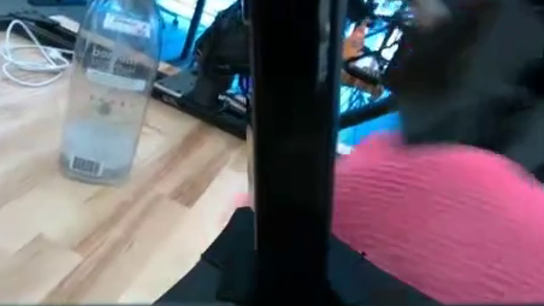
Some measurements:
How far is pixel 510,94 from where the picture was taken? I need it in metres. Just the number.
0.146

How far is pixel 473,72 from where the picture was taken? I need it in metres. Just the number.
0.144

How far is pixel 217,143 from where the picture was taken? I need it in metres. Just the number.
0.582

How far is pixel 512,72 from where the picture was taken? I need it in metres. Just the number.
0.148

How far is pixel 183,192 from where the picture was taken? I need it in metres. Just the number.
0.445

How far is pixel 224,54 from where the picture was taken? I need it in metres. Just the number.
0.586

Tell me the distance between the camera and pixel 429,118. I need it in metres. Just the number.
0.140

